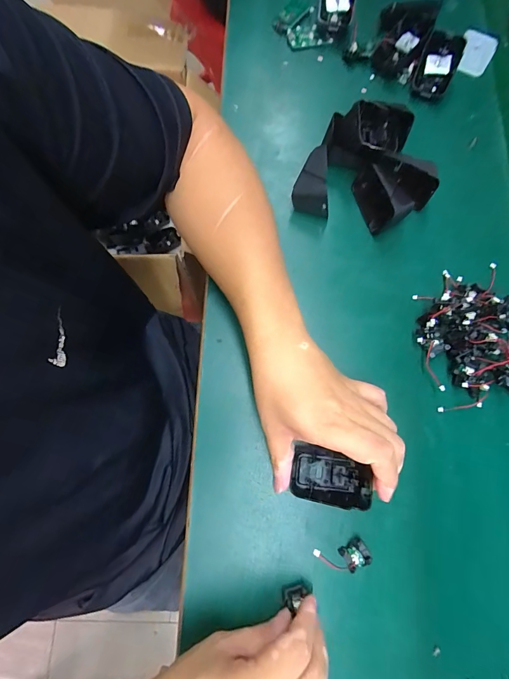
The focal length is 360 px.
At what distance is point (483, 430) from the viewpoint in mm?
344

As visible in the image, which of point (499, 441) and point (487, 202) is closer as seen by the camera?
point (499, 441)

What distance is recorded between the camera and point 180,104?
297 millimetres

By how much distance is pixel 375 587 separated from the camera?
0.321 metres

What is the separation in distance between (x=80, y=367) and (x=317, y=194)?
0.954 ft

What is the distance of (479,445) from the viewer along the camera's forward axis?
341 mm

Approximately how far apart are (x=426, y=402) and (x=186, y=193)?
0.309 meters

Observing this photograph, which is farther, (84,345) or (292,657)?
(84,345)

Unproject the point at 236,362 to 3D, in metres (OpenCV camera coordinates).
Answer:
(-0.017, 0.023, 0.360)

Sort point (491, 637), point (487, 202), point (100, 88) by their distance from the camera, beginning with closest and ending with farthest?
point (100, 88)
point (491, 637)
point (487, 202)

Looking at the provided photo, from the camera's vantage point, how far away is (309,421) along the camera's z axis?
11.11 inches

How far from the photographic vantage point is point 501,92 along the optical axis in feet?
1.421

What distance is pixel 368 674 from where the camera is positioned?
0.991 feet

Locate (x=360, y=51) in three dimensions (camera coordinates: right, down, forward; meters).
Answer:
(0.134, -0.364, 0.437)

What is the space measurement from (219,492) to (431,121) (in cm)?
48.8

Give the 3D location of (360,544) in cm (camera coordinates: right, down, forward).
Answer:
(9.4, 18.0, 31.5)

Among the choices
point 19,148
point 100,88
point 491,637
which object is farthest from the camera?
point 491,637

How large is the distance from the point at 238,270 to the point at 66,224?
139 millimetres

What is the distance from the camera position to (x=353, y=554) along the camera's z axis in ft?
1.028

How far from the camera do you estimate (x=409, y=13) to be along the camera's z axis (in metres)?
0.414

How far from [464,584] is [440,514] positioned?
58 mm

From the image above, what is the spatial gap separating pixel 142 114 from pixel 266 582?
40.3cm
